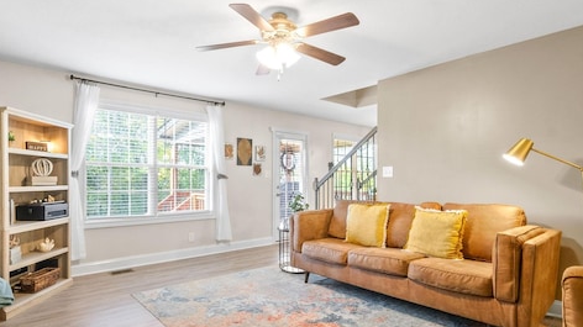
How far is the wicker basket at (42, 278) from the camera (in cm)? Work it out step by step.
Opposite edges: (19, 287), (60, 273)
True size: about 40.4 cm
Size in the image = sqrt((60 - 19)^2 + (287 - 273)^2) = 43 px
Focal length: about 330 px
Depth = focal length * true size / size in the image = 330 * 40.4 / 43 = 310.0 cm
